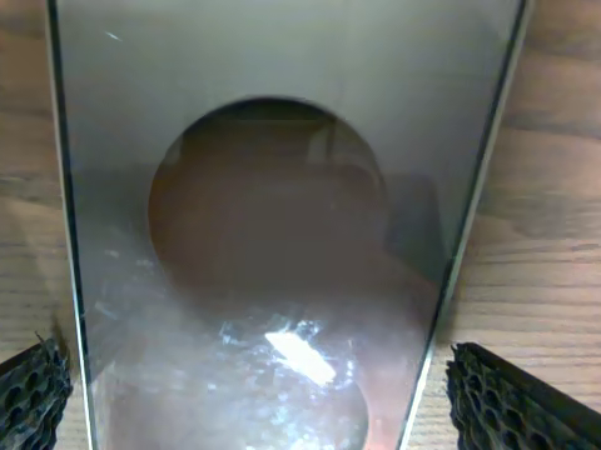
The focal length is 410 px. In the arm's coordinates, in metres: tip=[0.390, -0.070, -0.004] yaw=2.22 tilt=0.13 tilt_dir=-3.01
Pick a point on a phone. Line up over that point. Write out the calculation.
Phone: at (271, 188)
Going straight down, the gripper lands at: (244, 365)
Error right in the image ≈ 0.005 m
Error up in the image ≈ 0.044 m
Image right, in the arm's axes = (cos(yaw), sin(yaw)) = (cos(2.22), sin(2.22)) = (-0.605, 0.797)
Image up, in the arm's axes = (-sin(yaw), cos(yaw)) = (-0.797, -0.605)
Move = error right * image right + error up * image up = 0.005 * (-0.605, 0.797) + 0.044 * (-0.797, -0.605) = (-0.038, -0.023) m
Target = tip + move = (0.390, -0.070) + (-0.038, -0.023) = (0.352, -0.093) m
Length of the move = sqrt((-0.038)^2 + (-0.023)^2) = 0.044 m
Lined up before the move (within 0.02 m)? 0.044 >= 0.02, so no
